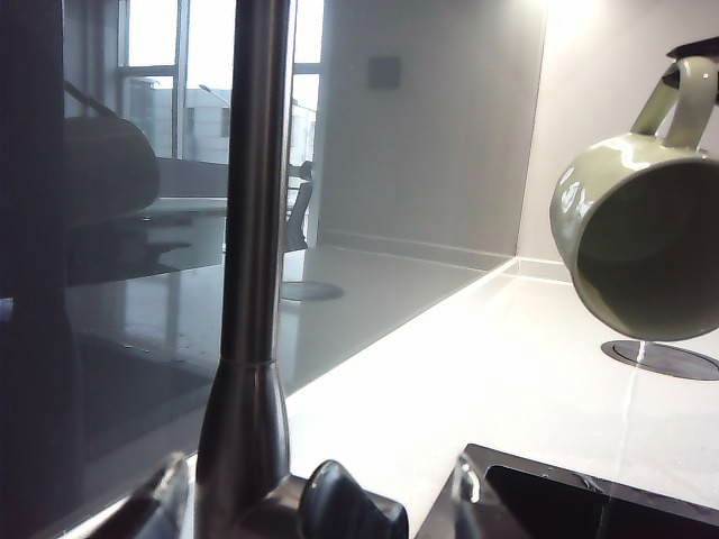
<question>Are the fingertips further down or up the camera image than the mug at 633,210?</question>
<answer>down</answer>
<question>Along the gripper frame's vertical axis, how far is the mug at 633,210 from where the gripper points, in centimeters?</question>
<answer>3.6 cm down</answer>
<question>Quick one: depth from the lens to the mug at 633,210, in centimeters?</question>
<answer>30.2 cm</answer>
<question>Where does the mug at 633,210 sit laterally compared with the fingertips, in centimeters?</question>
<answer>16.3 cm right</answer>
